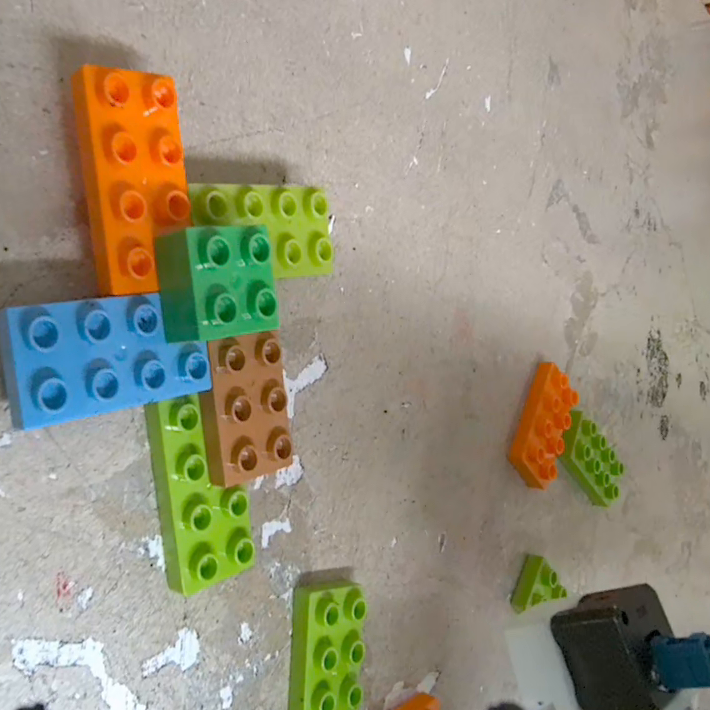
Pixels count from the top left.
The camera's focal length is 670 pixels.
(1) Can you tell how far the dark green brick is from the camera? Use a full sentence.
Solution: The range from the camera to the dark green brick is 8.0 inches.
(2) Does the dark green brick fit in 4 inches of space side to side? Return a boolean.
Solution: true
